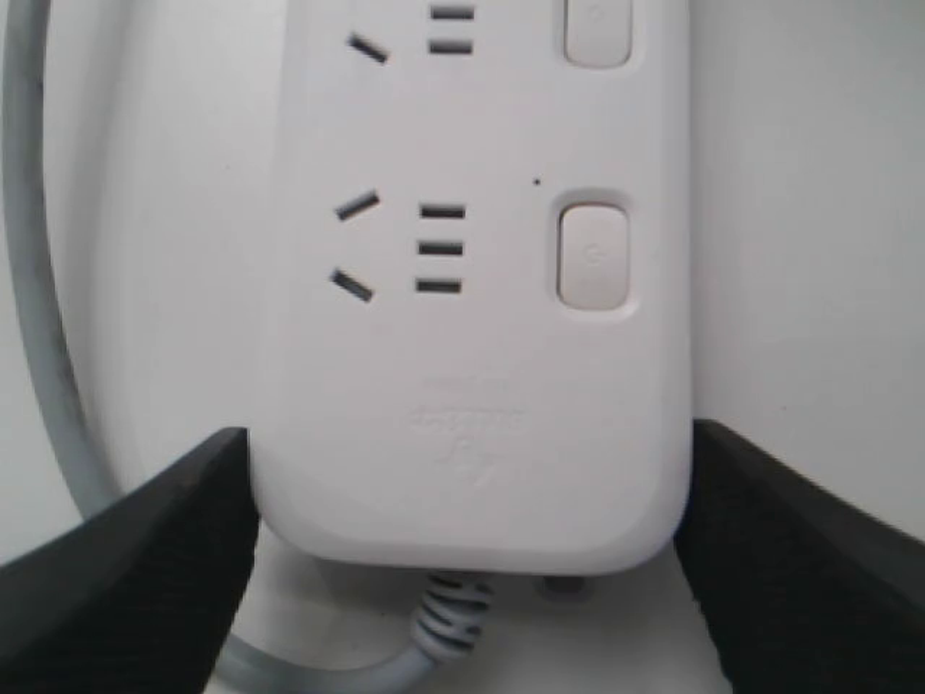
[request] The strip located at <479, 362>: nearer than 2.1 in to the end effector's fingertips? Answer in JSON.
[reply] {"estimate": true}
